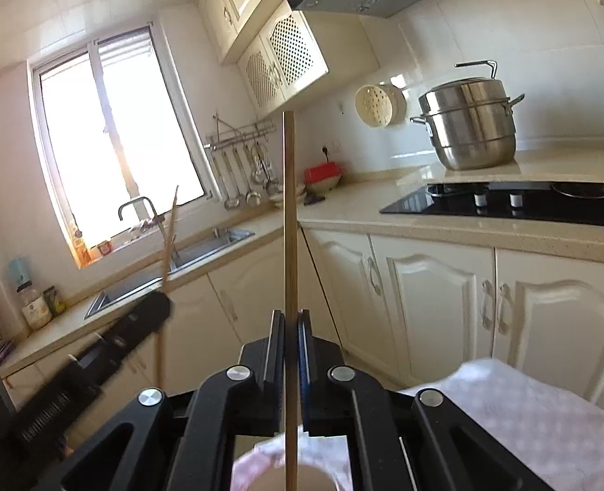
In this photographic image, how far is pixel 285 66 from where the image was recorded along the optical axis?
3.877 ft

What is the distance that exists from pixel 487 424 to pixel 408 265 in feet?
1.824

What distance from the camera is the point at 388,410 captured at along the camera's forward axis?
0.205 feet

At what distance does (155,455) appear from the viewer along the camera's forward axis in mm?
48

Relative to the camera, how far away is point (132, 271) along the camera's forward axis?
1331 mm

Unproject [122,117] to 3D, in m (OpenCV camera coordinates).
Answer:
(-1.058, -0.769, 1.320)

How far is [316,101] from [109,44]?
146.0cm

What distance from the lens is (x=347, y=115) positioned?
1.445 metres

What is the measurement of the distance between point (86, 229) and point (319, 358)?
1720 mm

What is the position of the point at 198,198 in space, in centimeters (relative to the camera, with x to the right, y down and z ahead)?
(-61.8, -28.1, 160.6)

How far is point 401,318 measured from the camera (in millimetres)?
882

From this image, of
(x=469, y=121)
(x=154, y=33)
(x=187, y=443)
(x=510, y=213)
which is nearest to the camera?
(x=187, y=443)

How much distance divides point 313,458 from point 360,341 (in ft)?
3.235

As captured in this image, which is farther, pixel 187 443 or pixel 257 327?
pixel 257 327

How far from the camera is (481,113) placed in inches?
22.64

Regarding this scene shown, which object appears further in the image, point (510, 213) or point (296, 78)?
point (296, 78)

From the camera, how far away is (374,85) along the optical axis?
3.737ft

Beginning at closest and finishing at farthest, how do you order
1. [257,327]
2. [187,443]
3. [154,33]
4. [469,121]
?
1. [187,443]
2. [469,121]
3. [257,327]
4. [154,33]

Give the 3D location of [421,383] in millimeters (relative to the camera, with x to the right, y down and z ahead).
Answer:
(461, 527, 930)

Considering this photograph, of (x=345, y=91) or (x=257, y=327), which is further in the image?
(x=345, y=91)

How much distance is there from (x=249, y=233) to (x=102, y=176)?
979mm

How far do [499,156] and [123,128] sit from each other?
179.9cm

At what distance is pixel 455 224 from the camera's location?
584mm
